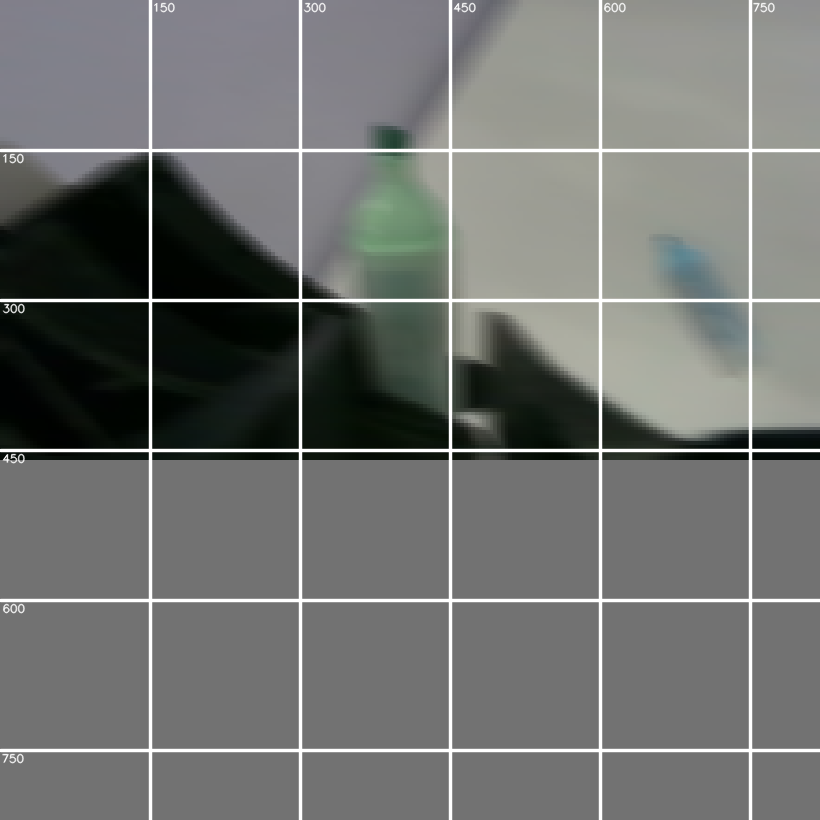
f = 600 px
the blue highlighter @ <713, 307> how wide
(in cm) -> 2.5 centimeters
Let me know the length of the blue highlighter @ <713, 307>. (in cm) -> 10.0 centimeters
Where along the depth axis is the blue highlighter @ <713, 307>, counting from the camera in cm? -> 34.7 centimeters
